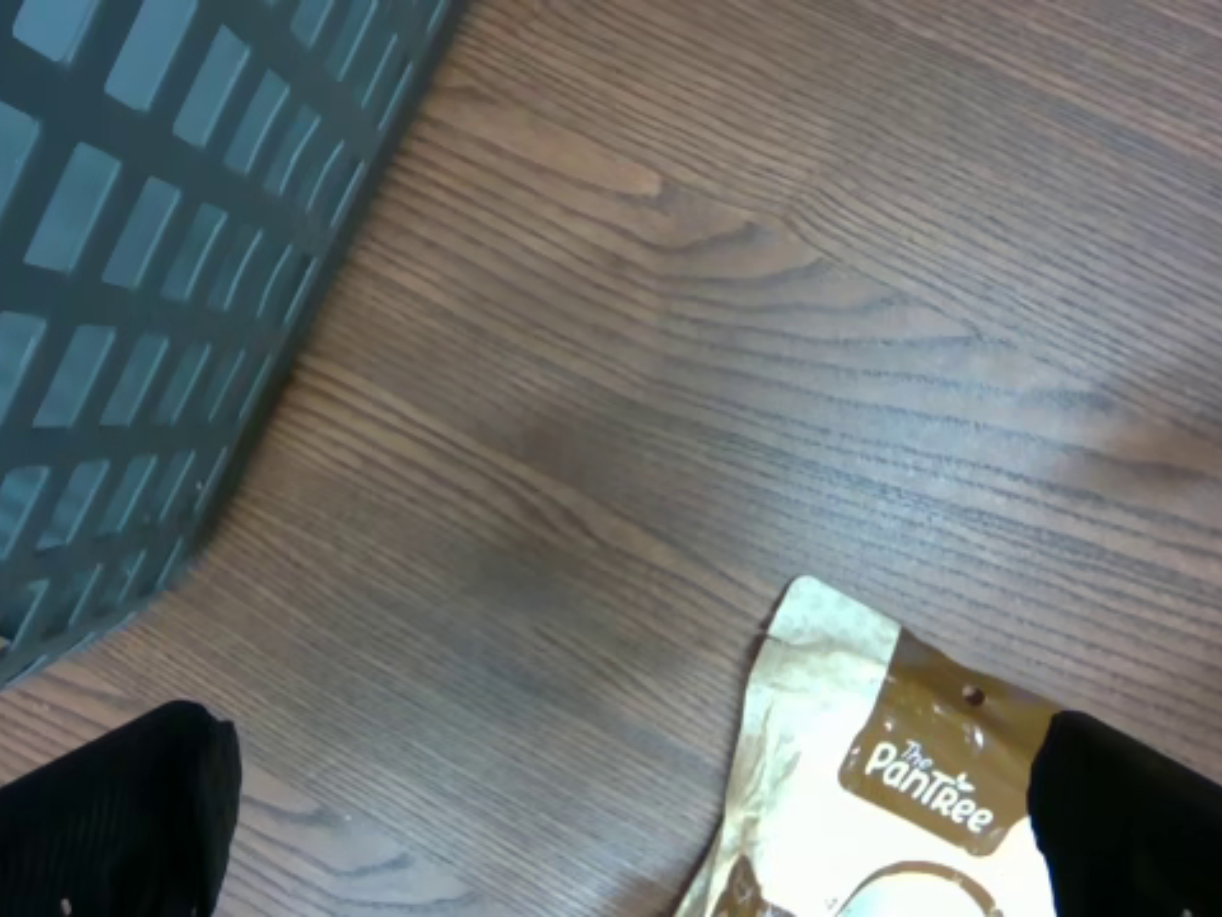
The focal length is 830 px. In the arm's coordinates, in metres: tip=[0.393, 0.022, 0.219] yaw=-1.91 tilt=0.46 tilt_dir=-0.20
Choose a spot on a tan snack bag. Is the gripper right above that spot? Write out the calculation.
Tan snack bag: at (889, 739)
Going straight down, the gripper lands at: (656, 550)
Gap right in the picture: about 0.084 m
Gap up in the picture: about -0.063 m
Picture right, in the arm's axes = (cos(yaw), sin(yaw)) = (cos(-1.91), sin(-1.91)) = (-0.333, -0.943)
Picture up, in the arm's axes = (-sin(yaw), cos(yaw)) = (0.943, -0.333)
Move = gap right * picture right + gap up * picture up = 0.084 * (-0.333, -0.943) + (-0.063) * (0.943, -0.333) = (-0.087, -0.058) m
Target = tip + move = (0.393, 0.022) + (-0.087, -0.058) = (0.306, -0.036) m
Distance to move = sqrt((-0.087)^2 + (-0.058)^2) = 0.105 m
Lined up (within 0.02 m)? 0.105 >= 0.02, so no
